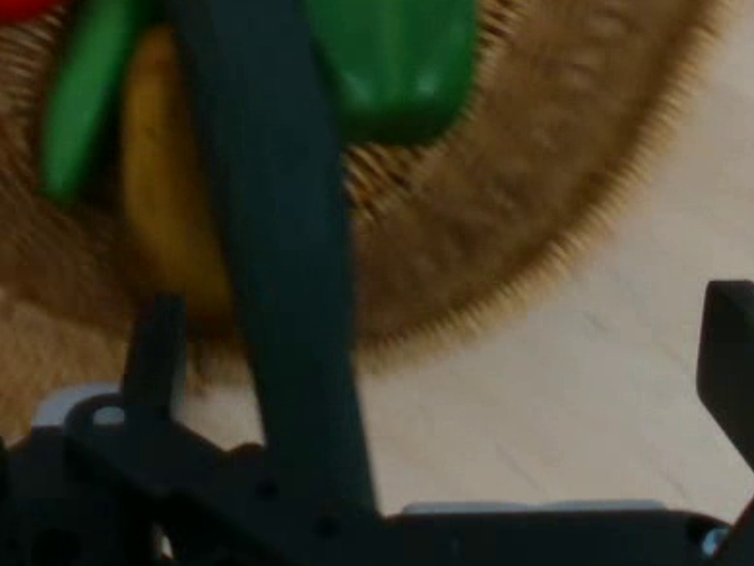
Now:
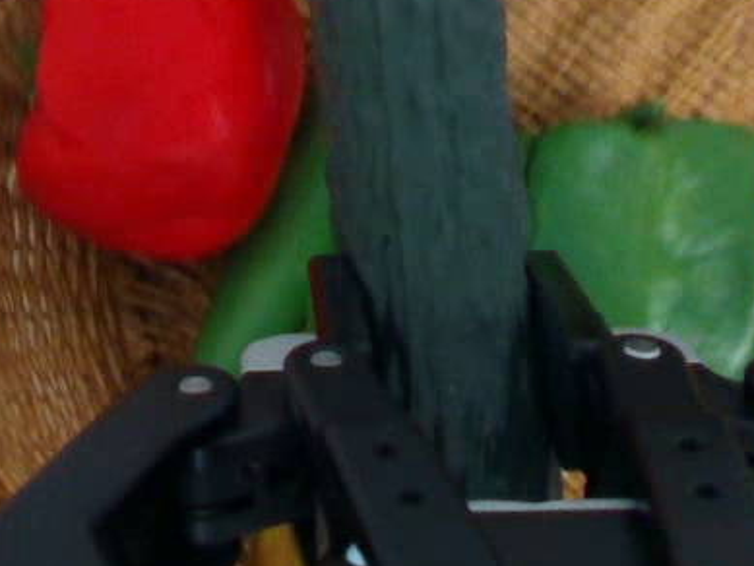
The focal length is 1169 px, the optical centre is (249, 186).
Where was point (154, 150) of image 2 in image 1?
out of view
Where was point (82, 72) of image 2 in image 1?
out of view
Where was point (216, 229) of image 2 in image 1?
out of view
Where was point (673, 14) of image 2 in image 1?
out of view
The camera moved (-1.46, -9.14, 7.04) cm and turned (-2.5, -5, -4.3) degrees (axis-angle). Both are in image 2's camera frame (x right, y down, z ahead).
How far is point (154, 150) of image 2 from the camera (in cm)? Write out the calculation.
Same point in image 1: out of view, so can't triangulate
Depth: about 26.4 cm
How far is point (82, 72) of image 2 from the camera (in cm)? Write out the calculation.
Same point in image 1: out of view, so can't triangulate
Depth: about 26.3 cm
